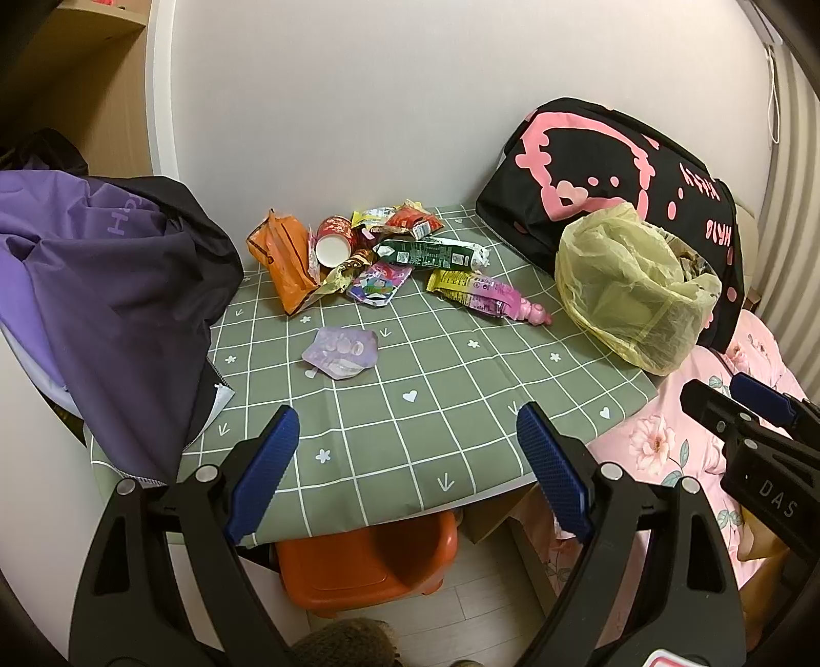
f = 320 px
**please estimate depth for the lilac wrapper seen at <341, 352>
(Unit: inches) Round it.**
14

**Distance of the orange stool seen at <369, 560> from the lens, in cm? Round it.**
57

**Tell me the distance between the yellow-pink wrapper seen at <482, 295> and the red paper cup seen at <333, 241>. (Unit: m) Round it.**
0.22

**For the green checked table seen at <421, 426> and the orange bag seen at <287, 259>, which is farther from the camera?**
orange bag

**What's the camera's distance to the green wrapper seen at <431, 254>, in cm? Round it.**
43

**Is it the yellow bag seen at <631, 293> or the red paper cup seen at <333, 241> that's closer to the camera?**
yellow bag

